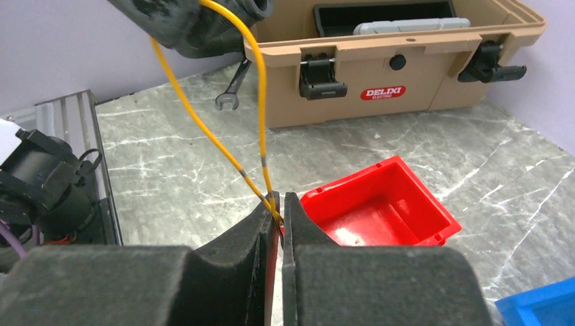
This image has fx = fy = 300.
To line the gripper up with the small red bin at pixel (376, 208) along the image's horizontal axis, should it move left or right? Right
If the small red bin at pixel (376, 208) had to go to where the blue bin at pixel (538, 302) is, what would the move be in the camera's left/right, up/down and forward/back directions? 12.3 cm to the right / 7.2 cm down / 14.1 cm back
